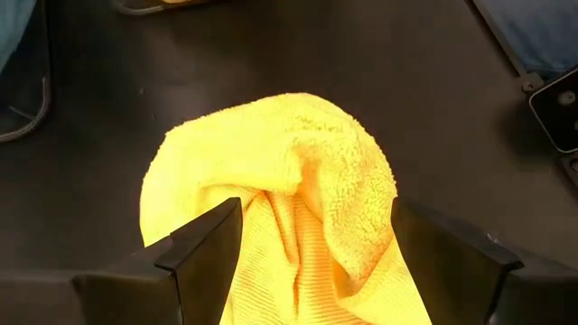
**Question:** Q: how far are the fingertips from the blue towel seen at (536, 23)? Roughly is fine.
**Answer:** 0.24 metres

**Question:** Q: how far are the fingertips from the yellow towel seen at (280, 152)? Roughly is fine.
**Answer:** 0.04 metres

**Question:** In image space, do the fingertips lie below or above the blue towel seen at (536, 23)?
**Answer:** below

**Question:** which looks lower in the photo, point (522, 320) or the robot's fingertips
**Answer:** point (522, 320)

